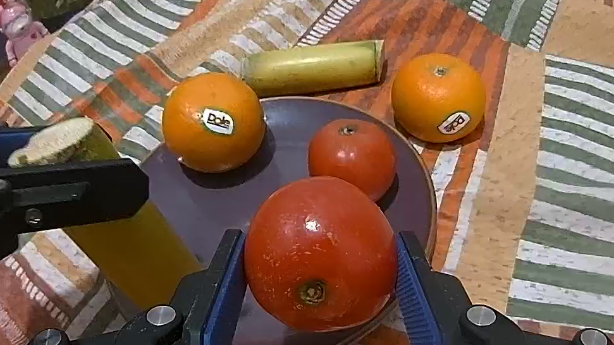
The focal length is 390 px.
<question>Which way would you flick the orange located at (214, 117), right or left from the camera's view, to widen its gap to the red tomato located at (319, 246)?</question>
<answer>left</answer>
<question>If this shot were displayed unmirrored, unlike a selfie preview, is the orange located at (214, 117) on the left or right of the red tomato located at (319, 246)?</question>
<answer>left</answer>
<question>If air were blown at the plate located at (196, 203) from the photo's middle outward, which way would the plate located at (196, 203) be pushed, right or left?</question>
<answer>left</answer>
